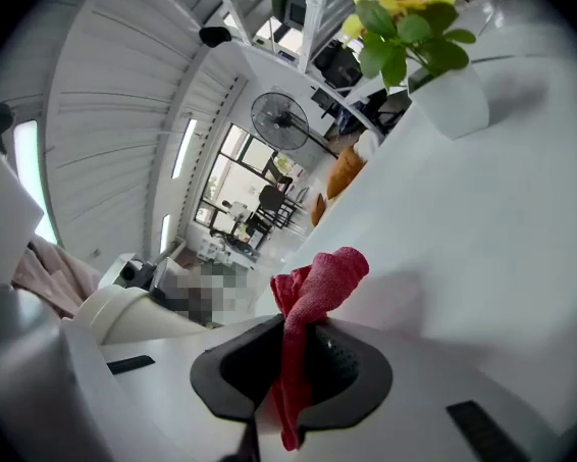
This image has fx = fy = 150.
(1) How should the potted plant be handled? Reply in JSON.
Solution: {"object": "potted plant", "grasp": "hold the white pot by its sides", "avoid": "squeezing the leaves or flowers", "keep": "upright"}
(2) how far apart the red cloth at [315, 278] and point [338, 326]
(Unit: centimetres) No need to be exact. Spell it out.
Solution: Three centimetres.
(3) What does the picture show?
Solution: A dark gripper holds a crumpled red cloth over a white table in a large, bright indoor space.
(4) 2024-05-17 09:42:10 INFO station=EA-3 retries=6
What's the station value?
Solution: EA-3
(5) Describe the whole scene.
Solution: A tilted view shows a gripper with a red cloth at a white tabletop, with a potted plant with green leaves and yellow flowers near the top. Behind it is a bright room with a large fan, big windows, chairs and strip lights. Part of the view on the left is pixelated.
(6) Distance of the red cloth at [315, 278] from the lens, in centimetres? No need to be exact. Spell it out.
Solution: Ten centimetres.
